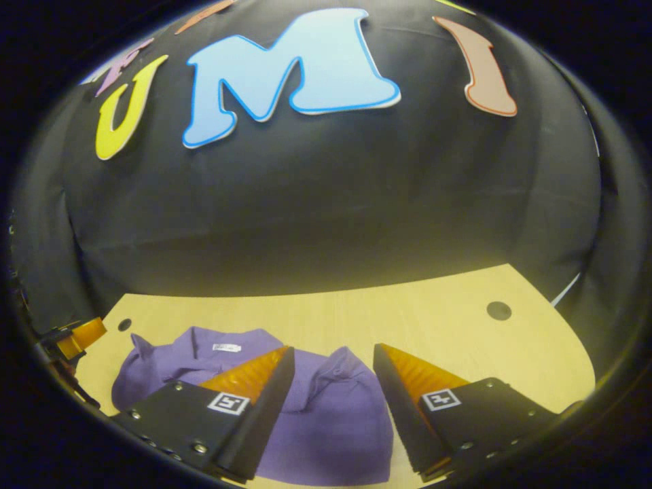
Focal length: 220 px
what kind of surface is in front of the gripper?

a light wood-look table

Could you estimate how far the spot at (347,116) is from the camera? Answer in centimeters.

Approximately 26.2 centimeters

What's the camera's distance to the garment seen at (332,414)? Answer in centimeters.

Approximately 17.8 centimeters

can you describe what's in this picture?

a fisheye view of a gripper with orange-lined jaws over a purple garment on a light wooden table, with big colorful letters on a black backdrop behind it.

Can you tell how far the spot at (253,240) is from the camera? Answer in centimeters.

Approximately 37.4 centimeters

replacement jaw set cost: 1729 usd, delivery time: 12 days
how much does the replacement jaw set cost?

1729 usd

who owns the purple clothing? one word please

unknown

